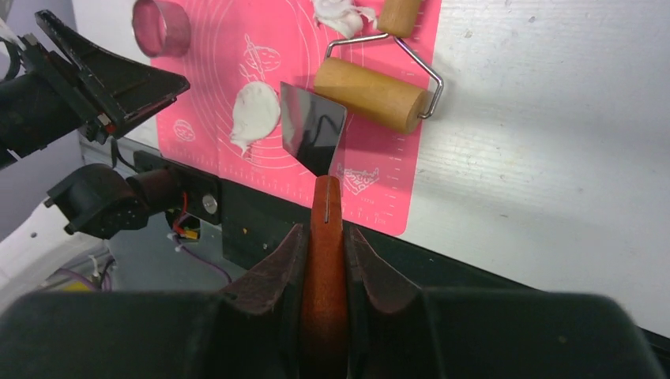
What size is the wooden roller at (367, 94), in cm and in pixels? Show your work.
True size ~ 9.6 cm
Edge pixels: (316, 75), (419, 113)
Size in pixels = sqrt((419 - 316)**2 + (113 - 75)**2) = 110 px
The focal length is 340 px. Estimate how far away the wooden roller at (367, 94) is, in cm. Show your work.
Depth = focal length * true size / size in pixels = 340 * 9.6 / 110 = 29.7 cm
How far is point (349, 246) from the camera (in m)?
0.111
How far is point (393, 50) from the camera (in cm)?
29.9
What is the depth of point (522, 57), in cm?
25.1
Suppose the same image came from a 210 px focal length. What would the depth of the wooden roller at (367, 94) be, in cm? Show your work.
Depth = focal length * true size / size in pixels = 210 * 9.6 / 110 = 18.3 cm
